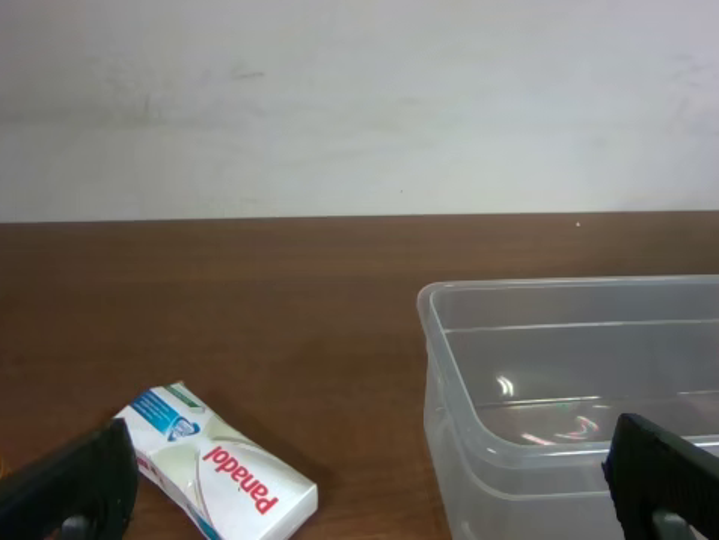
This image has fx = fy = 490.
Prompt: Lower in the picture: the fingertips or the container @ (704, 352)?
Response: The fingertips

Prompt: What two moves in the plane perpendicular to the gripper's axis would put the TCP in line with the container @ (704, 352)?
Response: Right by 23.3 cm, down by 13.2 cm

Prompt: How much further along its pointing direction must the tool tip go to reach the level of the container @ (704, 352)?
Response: 21.3 cm

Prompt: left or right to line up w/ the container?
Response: Right

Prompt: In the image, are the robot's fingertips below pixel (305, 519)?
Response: No

